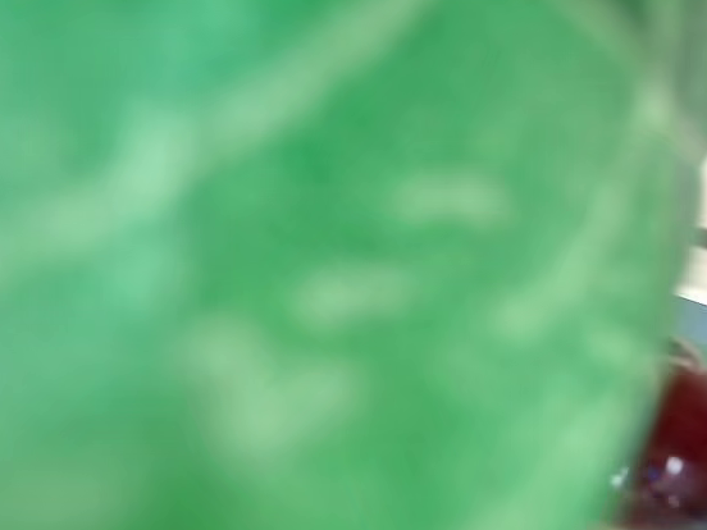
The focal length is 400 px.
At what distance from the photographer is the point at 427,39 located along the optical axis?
0.12 meters

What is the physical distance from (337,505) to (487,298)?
2.71 inches

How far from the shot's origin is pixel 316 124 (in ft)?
0.36

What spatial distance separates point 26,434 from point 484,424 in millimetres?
104

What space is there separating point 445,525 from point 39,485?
93 millimetres

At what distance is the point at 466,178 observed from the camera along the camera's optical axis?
0.395ft

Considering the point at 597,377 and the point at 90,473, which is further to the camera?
the point at 597,377

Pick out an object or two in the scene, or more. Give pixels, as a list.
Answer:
- green leaf (291,274)

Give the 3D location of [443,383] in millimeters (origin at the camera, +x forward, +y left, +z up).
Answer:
(104, -23, -30)

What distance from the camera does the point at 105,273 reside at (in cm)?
6.5

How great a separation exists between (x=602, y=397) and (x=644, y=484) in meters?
0.03

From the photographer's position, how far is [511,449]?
10.6 centimetres

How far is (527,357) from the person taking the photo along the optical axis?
0.12 m

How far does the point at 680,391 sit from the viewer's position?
10.3 centimetres

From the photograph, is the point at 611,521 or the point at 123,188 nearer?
the point at 611,521

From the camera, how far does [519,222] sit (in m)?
0.13

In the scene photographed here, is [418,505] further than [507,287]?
No

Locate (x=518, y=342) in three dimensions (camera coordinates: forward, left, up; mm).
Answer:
(117, -46, -22)
